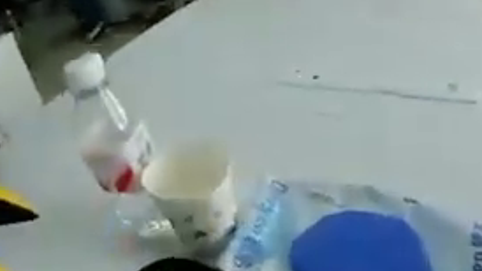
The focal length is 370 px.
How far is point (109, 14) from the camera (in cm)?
367.7
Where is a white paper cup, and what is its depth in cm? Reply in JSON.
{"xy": [185, 180], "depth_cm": 28.3}
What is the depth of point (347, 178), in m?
0.360
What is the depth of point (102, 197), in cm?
39.0
